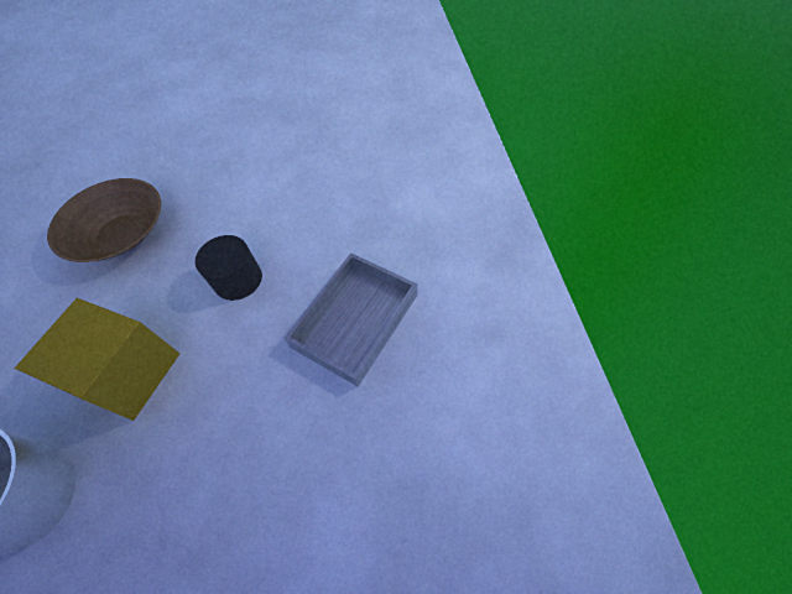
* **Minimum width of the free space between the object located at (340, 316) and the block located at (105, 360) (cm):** 7.7 cm
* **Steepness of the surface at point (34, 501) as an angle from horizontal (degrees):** 86°
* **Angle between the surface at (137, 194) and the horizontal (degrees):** 43°
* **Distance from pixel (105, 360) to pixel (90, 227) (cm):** 17.3 cm
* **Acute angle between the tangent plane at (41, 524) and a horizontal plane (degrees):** 82°
